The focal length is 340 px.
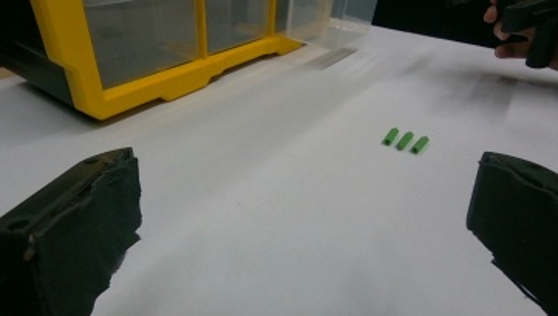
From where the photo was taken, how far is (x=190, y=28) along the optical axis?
323mm

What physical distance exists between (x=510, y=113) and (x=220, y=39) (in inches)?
12.33

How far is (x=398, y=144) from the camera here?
27.7cm

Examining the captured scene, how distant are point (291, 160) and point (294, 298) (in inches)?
4.43

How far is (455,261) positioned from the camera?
0.609 ft

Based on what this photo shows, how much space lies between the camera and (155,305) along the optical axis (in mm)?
152

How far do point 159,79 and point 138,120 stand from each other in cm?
4.3

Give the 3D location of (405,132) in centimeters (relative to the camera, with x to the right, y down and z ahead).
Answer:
(11.3, -2.3, 30.1)

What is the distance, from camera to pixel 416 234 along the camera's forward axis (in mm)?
200

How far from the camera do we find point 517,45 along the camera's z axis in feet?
1.34

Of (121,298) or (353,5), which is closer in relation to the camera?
(121,298)

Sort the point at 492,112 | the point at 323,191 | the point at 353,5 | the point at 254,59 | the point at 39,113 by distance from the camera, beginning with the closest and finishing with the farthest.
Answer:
the point at 323,191 < the point at 39,113 < the point at 492,112 < the point at 353,5 < the point at 254,59

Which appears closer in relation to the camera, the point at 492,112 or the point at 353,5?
the point at 492,112

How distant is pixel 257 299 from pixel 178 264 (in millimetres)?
45

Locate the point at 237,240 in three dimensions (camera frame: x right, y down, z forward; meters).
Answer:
(-0.023, 0.046, 0.186)

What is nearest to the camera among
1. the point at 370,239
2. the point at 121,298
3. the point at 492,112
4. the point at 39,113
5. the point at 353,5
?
the point at 121,298

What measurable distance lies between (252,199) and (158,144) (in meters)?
0.09

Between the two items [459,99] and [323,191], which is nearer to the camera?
[323,191]

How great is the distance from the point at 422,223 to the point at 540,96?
0.30 meters

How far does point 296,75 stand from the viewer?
398mm

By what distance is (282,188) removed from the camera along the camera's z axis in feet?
0.74

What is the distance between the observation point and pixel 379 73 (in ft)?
1.38

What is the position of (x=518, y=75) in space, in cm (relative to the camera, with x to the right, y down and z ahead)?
(31.6, -10.9, 44.3)
